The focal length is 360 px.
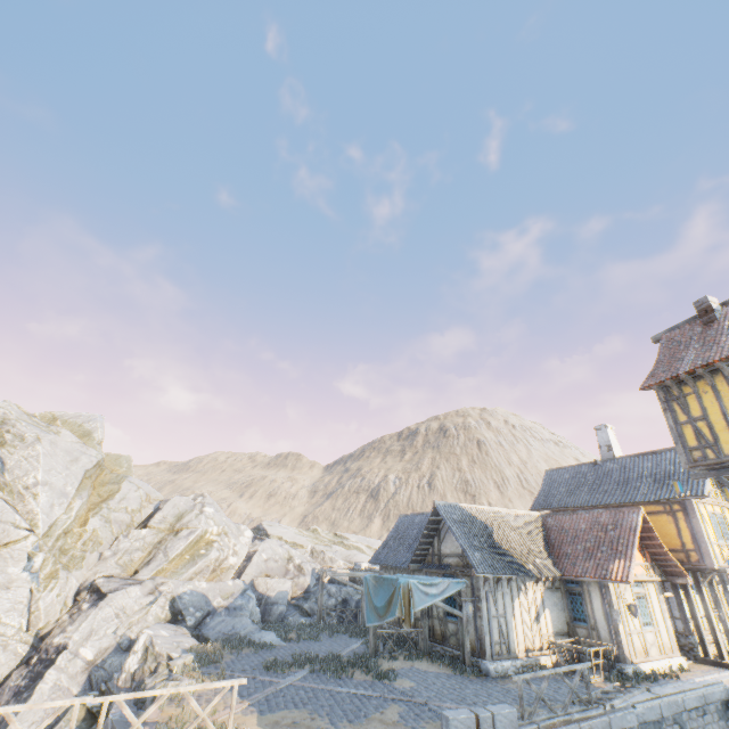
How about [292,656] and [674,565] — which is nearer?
[292,656]

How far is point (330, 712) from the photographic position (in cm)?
1032

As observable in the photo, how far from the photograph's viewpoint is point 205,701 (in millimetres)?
10758

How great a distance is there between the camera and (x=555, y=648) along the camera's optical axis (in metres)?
15.0

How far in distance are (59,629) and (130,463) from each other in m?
16.5

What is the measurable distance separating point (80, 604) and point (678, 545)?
30128 mm

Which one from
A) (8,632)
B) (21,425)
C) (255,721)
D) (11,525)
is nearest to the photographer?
(255,721)

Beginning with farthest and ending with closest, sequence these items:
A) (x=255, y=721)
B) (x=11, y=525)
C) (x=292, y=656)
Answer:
(x=11, y=525), (x=292, y=656), (x=255, y=721)

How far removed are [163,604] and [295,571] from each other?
31.8ft

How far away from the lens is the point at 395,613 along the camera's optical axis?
13.9 meters

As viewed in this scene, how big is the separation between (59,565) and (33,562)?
1615 mm

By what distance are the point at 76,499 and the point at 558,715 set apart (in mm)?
25670

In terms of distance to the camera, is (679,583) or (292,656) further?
(679,583)

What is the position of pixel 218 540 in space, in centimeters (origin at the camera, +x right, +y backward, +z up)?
(-978, -2434, -1175)

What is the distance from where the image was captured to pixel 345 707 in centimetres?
1066

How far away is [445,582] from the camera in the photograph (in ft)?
50.0

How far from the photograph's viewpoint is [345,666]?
554 inches

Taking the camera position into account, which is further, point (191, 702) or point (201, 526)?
point (201, 526)

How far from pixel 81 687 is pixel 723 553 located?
29615mm

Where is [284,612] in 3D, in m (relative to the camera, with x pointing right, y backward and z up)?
(-4.96, -22.52, -15.30)

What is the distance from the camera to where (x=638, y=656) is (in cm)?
1504

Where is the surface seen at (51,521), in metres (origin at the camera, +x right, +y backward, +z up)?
(-16.94, -19.75, -8.49)

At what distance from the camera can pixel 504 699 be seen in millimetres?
11664
